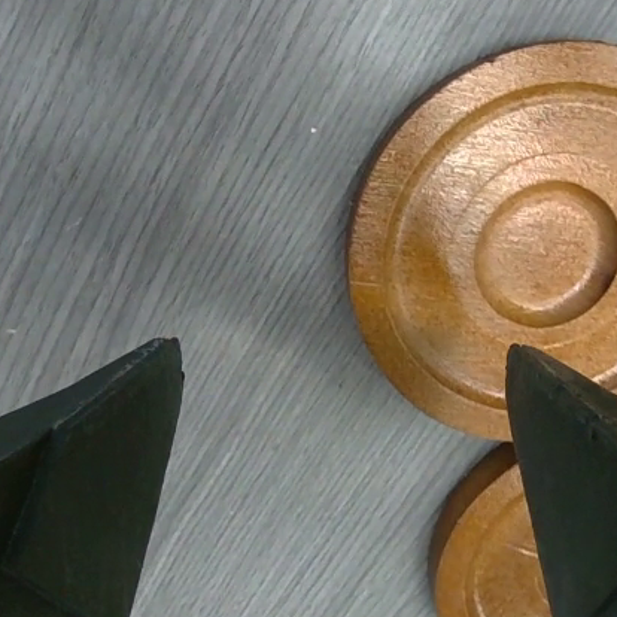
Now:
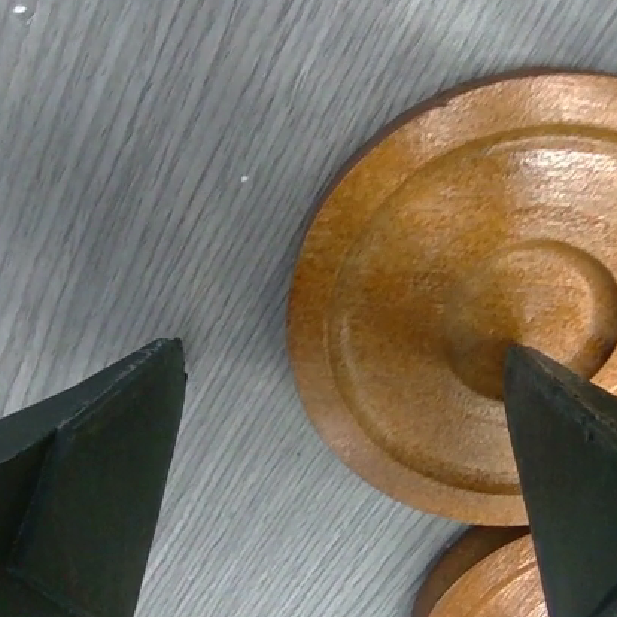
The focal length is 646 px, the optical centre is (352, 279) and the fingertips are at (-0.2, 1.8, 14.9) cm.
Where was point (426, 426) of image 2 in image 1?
[458, 347]
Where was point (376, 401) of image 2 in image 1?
[417, 322]
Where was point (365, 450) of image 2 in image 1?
[406, 365]
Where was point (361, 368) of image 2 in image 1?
[407, 291]
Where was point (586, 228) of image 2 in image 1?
[593, 173]
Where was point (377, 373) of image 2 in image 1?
[420, 295]
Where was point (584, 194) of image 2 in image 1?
[593, 144]
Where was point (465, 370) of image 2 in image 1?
[492, 296]
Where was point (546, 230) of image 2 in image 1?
[562, 174]
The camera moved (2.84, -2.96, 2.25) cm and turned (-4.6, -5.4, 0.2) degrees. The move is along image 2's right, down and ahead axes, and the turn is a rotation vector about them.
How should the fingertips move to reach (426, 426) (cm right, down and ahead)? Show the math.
Same point in image 1: (458, 347)
Lens distortion: small
With the camera's turn undone = (458, 347) rotated by (4.6, 5.4, -0.2) degrees = (521, 295)
Shift in y = 295 - 426 = -131 px
Pixels from centre = 295 - 279 = 16 px
Depth = (focal length * move down - pixels from centre * move ahead) / shift = (646 * (-2.96) - 16 * 2.25) / (-131) = (-1912.16 - 36) / (-131) = -1948.16 / (-131) = 14.9 cm
Right of the camera = (x - centre x) * depth / focal length = (426 - 352) * 14.9 / 646 = 1.7 cm
Down from the camera = (y - centre y) * depth / focal length = (426 - 279) * 14.9 / 646 = 3.4 cm
Offset = (right, down, depth) - fingertips = (1.7, 3.4, 14.9) - (-0.2, 1.8, 14.9) = (1.9, 1.6, 0.0) cm
Between the fingers? maybe
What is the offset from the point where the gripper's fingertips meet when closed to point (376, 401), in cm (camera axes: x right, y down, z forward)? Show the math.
Same point in image 1: (417, 322)
Lens distortion: small
With the camera's turn undone = (417, 322) rotated by (4.6, 5.4, -0.2) degrees = (479, 270)
Shift in y = 270 - 401 = -131 px
Pixels from centre = 270 - 279 = -9 px
Depth = (focal length * move down - pixels from centre * move ahead) / shift = (646 * (-2.96) - (-9) * 2.25) / (-131) = (-1912.16 - (-20.25)) / (-131) = -1891.91 / (-131) = 14.4 cm
Right of the camera = (x - centre x) * depth / focal length = (376 - 352) * 14.4 / 646 = 0.5 cm
Down from the camera = (y - centre y) * depth / focal length = (401 - 279) * 14.4 / 646 = 2.7 cm
Offset = (right, down, depth) - fingertips = (0.5, 2.7, 14.4) - (-0.2, 1.8, 14.9) = (0.7, 0.9, -0.5) cm
Between the fingers? yes
